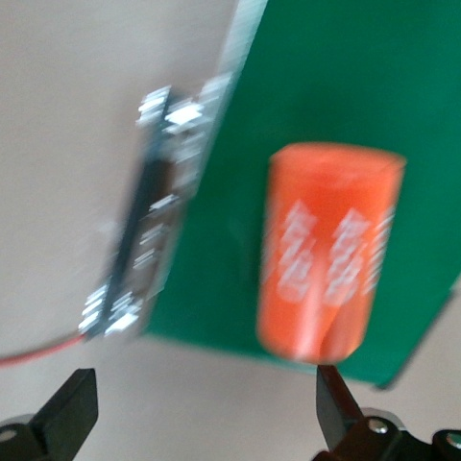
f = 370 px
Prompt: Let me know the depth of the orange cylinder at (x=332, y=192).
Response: Close to 13.9 cm.

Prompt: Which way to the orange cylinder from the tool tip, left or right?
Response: The answer is right.

